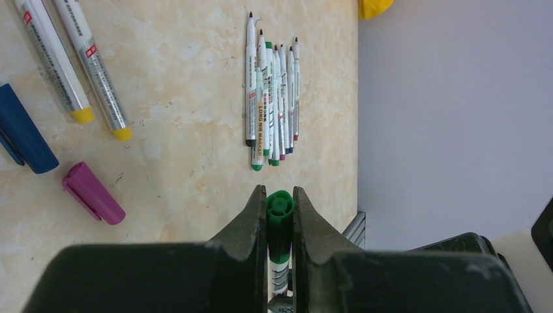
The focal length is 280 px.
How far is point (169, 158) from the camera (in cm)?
21.1
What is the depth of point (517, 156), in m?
0.58
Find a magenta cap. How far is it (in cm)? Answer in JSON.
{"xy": [81, 184], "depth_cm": 15.0}
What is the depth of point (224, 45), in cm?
25.6
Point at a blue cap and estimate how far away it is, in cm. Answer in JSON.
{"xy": [21, 140], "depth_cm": 12.8}
